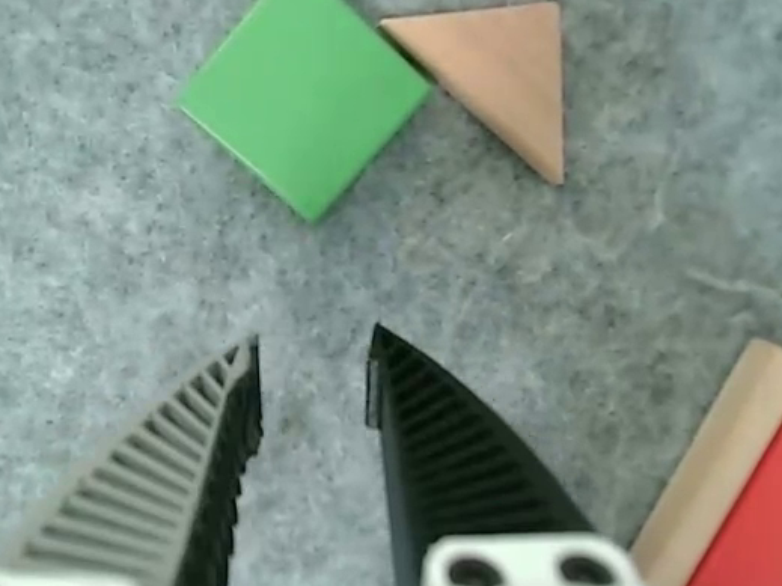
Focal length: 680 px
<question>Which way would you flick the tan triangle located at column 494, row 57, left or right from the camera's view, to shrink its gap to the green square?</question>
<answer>Left</answer>
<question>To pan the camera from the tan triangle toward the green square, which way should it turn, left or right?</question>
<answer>Left</answer>
